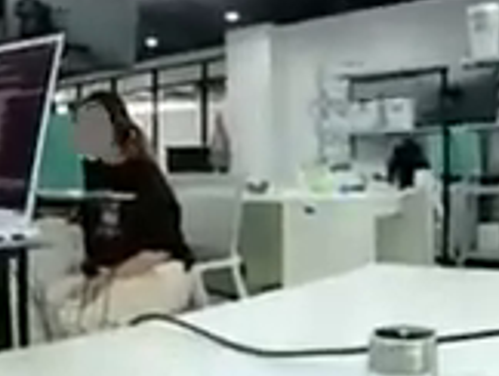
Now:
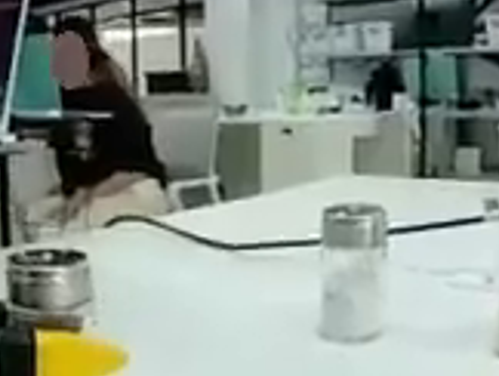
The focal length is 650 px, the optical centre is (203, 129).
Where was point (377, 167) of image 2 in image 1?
[402, 250]
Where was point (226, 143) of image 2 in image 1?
[249, 222]
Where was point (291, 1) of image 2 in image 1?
[313, 77]
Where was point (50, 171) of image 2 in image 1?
[73, 247]
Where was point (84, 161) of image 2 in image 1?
[110, 238]
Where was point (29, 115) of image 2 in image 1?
[52, 195]
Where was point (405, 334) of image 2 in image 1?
out of view
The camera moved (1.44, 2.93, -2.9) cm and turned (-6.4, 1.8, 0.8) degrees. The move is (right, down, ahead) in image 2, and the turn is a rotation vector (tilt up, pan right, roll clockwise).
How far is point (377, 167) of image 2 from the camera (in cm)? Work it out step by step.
Same point in image 1: (402, 250)
Lens distortion: too large to triangulate
Depth ≈ 414.4 cm
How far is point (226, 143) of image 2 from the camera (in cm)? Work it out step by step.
Same point in image 1: (249, 222)
Lens distortion: small
Without the rotation = (249, 222) rotated by (6.4, -1.8, -0.8) degrees = (229, 148)
Shift in y = 148 - 143 = 5 px, too small to triangulate
Depth ≈ 391.1 cm
